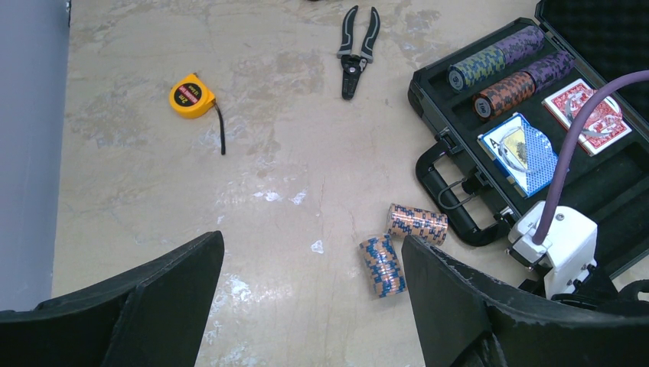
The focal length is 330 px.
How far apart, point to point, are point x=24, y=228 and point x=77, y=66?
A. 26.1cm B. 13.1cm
A
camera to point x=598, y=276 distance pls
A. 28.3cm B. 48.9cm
A
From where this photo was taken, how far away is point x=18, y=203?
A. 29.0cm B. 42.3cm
B
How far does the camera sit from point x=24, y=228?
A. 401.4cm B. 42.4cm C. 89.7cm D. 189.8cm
B
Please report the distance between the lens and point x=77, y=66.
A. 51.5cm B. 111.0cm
A
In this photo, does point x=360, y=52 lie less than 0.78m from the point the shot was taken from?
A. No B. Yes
B
